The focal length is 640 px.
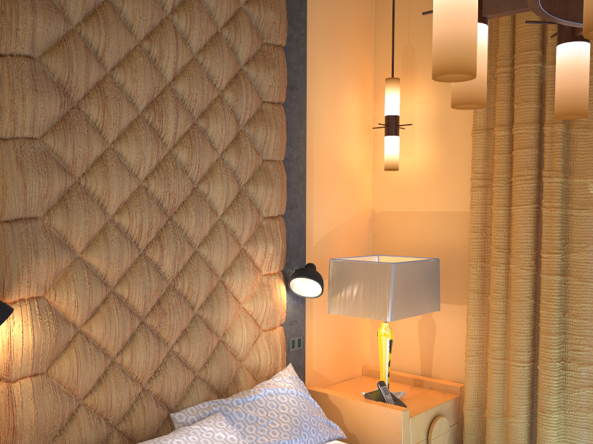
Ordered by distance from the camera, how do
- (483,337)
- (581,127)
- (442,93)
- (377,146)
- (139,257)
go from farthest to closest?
1. (377,146)
2. (442,93)
3. (483,337)
4. (581,127)
5. (139,257)

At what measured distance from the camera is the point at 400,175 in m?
3.99

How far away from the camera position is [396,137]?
3.76 metres

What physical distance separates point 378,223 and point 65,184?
84.3 inches

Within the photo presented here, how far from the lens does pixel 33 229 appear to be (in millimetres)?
2391

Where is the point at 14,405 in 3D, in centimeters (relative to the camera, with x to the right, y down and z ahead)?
(-102, 67, 234)

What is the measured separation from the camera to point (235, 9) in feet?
10.3

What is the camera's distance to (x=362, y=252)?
4.08 metres

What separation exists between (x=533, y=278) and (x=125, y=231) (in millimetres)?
2009

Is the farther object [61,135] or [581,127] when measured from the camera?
[581,127]

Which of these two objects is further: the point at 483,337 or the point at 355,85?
the point at 355,85

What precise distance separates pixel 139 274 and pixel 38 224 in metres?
0.48

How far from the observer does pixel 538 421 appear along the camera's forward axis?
3190 millimetres

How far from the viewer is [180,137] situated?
292 centimetres

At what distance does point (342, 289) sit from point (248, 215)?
662 mm

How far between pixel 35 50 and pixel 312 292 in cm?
179

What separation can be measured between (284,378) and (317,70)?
1.73 m

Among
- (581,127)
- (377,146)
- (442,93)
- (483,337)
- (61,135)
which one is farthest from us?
(377,146)

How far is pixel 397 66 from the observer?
4.00 metres

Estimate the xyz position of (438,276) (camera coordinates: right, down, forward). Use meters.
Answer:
(0.79, 0.30, 3.55)

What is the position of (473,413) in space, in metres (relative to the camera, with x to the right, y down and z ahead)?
(0.97, 1.05, 3.46)

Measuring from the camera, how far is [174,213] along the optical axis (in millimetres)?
2893

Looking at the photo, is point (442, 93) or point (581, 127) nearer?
point (581, 127)
